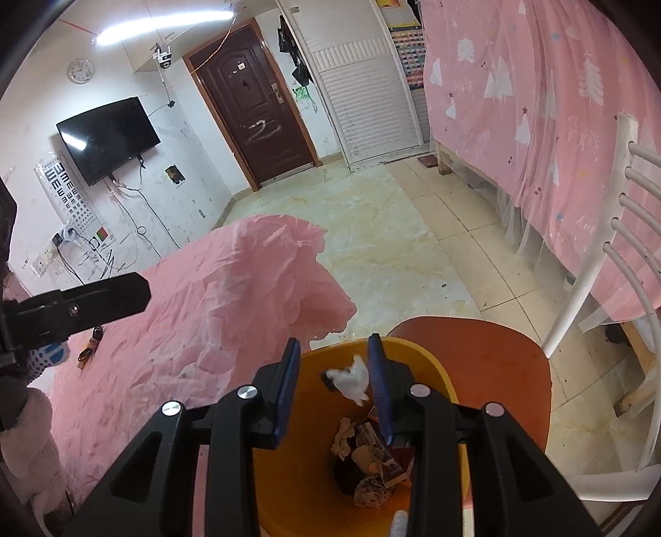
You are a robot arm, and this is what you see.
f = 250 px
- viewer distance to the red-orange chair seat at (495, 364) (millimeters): 381
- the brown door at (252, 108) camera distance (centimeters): 226.6
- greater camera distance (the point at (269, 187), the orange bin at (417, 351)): point at (269, 187)
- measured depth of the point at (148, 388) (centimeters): 15.4
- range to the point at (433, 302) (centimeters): 103.3
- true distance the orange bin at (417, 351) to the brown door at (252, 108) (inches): 119.5
